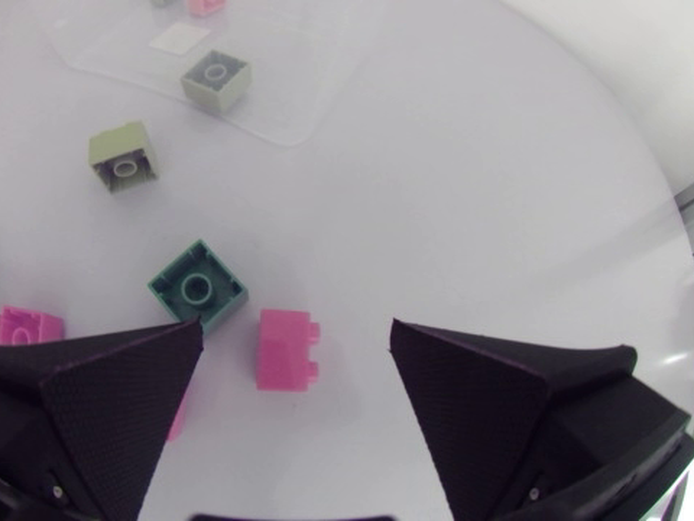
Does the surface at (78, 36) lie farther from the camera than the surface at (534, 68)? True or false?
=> False
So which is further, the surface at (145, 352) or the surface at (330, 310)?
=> surface at (330, 310)
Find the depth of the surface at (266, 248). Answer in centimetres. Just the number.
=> 16.0
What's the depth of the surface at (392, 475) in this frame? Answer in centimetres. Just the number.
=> 14.0
